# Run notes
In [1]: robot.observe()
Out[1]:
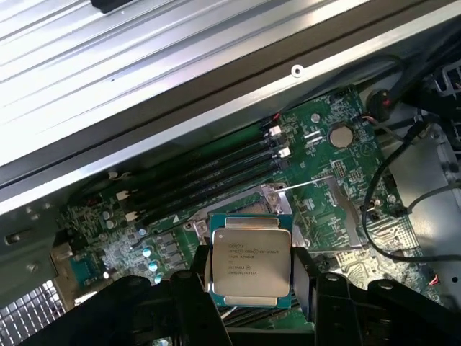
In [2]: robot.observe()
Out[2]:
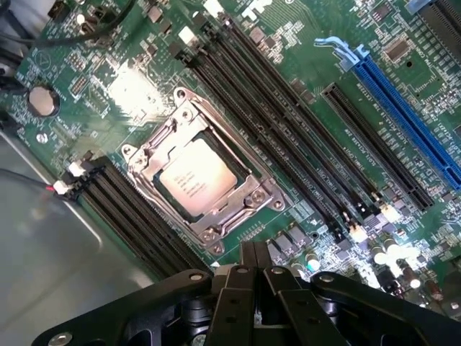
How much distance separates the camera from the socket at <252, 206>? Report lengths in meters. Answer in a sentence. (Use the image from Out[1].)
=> From the look of it, the socket at <252, 206> is 0.260m from the camera.
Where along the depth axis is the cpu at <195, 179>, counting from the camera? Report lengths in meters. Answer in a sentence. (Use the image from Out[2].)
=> The camera is separated from the cpu at <195, 179> by 0.186m.
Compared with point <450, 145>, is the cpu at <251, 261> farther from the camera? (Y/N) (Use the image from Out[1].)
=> N.
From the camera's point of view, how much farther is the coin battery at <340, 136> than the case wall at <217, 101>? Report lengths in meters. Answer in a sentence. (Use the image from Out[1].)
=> The coin battery at <340, 136> is farther from the camera than the case wall at <217, 101> by 0.141m.
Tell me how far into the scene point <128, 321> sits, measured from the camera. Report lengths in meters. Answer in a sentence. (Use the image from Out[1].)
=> Point <128, 321> sits 0.093m from the camera.
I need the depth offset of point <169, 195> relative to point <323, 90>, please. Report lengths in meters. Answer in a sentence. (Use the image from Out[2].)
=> Seen from the camera, point <169, 195> lies further off than point <323, 90> by about 0.032m.
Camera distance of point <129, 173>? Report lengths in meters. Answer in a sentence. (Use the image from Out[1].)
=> Measured from the camera, point <129, 173> is 0.256m away.
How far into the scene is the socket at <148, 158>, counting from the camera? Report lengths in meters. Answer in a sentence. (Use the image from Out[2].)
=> The socket at <148, 158> is at a depth of 0.192m.
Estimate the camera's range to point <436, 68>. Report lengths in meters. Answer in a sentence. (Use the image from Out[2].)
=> The camera's distance to point <436, 68> comes out to 0.150m.
